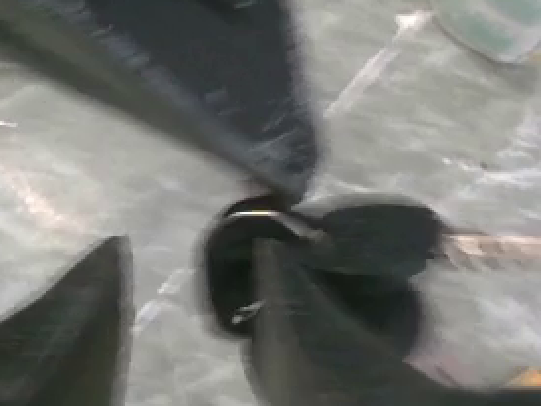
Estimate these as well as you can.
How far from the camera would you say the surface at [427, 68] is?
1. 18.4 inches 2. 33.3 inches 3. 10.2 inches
1. 18.4 inches

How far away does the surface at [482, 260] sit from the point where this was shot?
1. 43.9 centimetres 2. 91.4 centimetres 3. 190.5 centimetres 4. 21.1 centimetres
1. 43.9 centimetres

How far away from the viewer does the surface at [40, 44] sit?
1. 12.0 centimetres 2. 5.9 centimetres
1. 12.0 centimetres

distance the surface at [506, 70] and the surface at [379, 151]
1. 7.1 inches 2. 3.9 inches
2. 3.9 inches

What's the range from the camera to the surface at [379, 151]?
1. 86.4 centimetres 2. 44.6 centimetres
2. 44.6 centimetres

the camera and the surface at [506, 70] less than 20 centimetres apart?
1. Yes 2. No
2. No

